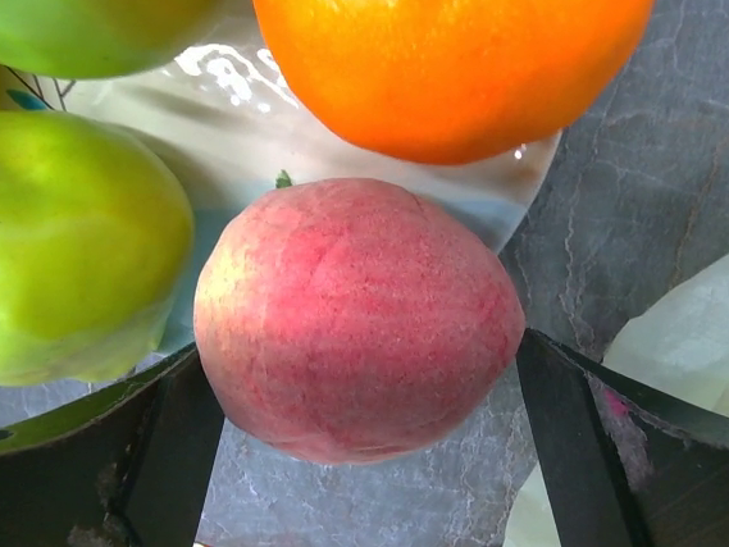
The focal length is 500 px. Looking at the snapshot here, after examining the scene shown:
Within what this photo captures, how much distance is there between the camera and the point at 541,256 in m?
0.17

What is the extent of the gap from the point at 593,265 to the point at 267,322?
11.5 cm

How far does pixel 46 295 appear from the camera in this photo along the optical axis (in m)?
0.11

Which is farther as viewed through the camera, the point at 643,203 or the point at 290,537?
the point at 290,537

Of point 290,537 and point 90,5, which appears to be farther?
point 290,537

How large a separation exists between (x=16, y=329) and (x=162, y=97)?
7.8cm

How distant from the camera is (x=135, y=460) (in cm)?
9.3

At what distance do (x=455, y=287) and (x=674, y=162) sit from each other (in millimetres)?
88

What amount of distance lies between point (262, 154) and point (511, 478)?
170mm

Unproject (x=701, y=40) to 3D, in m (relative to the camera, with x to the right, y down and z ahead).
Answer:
(0.090, -0.063, 0.131)

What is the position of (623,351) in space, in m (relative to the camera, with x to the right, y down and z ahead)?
(0.093, 0.028, 0.176)

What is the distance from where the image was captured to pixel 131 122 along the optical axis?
0.16 metres

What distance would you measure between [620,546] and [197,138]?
0.15 metres

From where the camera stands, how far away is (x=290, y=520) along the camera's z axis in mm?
251

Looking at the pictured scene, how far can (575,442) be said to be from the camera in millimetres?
105

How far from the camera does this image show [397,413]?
0.358 feet

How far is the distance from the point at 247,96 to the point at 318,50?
0.248 ft

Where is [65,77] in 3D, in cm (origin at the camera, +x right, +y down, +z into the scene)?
(-5.8, -3.8, 9.9)

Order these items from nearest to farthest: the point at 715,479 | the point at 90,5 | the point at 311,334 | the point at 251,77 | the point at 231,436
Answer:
the point at 715,479, the point at 90,5, the point at 311,334, the point at 251,77, the point at 231,436

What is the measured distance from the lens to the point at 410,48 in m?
0.07

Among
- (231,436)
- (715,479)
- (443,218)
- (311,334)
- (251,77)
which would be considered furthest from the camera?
(231,436)

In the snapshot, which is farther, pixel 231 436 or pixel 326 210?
pixel 231 436

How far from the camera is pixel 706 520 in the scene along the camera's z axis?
6.3 cm
